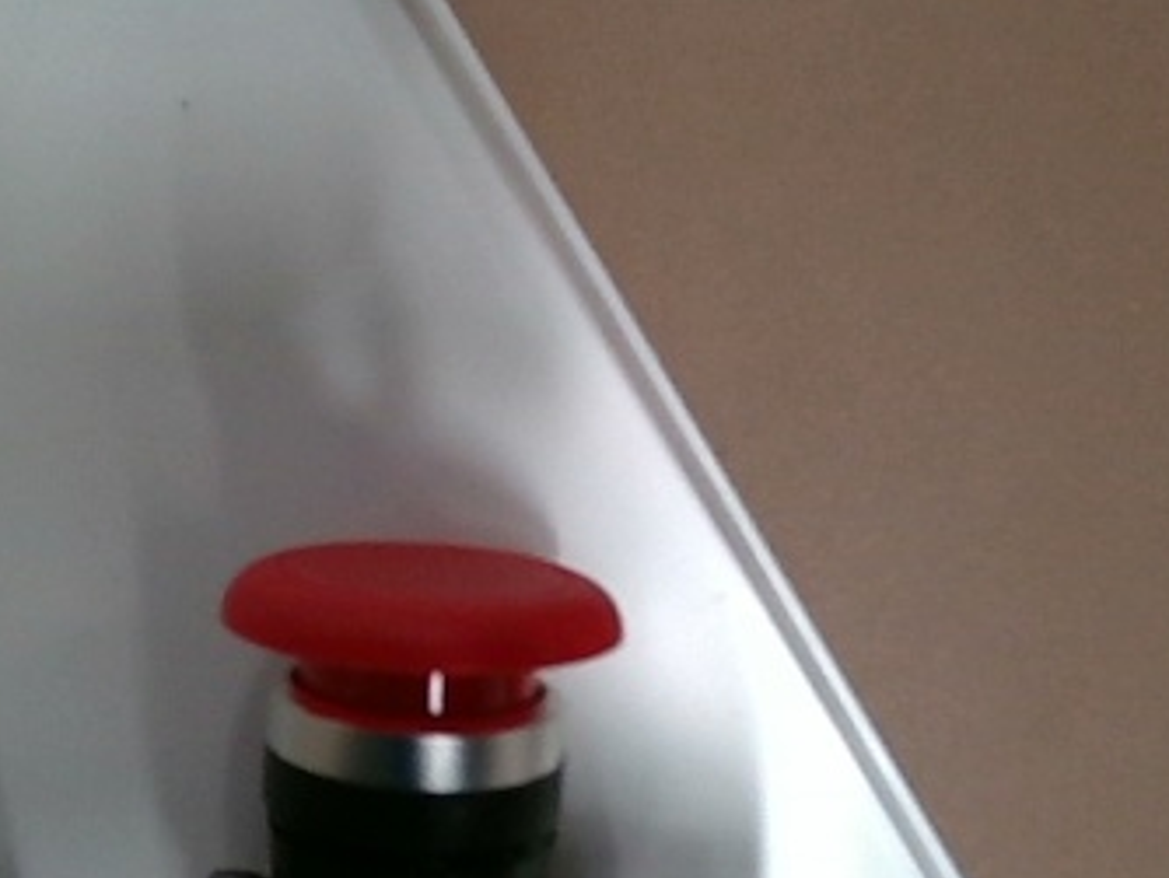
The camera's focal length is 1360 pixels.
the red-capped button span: 3.8 cm
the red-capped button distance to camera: 12.8 cm
